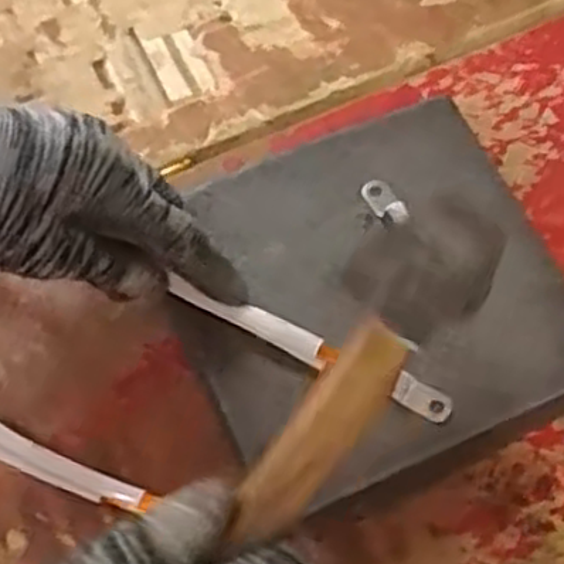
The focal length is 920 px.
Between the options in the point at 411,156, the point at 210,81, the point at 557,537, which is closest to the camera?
the point at 557,537

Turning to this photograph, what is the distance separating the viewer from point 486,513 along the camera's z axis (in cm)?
39.2

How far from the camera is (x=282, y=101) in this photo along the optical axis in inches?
19.16

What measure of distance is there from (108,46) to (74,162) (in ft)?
0.609

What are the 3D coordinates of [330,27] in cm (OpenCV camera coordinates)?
(2.7, -14.2, 51.1)

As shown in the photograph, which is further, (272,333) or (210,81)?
(210,81)

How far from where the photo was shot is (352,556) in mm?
389

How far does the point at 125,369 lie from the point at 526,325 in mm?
182

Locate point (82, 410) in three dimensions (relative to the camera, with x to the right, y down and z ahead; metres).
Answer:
(-0.087, 0.056, 0.421)

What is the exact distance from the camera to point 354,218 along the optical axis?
426 millimetres

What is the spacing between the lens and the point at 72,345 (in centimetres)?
44.1

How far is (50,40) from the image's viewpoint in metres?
0.523

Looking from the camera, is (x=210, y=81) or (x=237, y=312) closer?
(x=237, y=312)

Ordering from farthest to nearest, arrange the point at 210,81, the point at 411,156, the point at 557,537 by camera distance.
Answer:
the point at 210,81 → the point at 411,156 → the point at 557,537

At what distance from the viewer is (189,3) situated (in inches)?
20.94

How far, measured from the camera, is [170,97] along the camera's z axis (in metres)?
0.498

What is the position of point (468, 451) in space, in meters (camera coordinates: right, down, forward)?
(0.082, 0.075, 0.402)

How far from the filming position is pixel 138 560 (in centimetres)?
23.4

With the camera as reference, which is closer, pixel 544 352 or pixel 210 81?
pixel 544 352

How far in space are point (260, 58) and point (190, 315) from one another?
0.558ft

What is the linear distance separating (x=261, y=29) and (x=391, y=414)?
24.5 cm

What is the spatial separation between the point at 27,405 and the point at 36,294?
0.057 meters

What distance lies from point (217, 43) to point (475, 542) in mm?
297
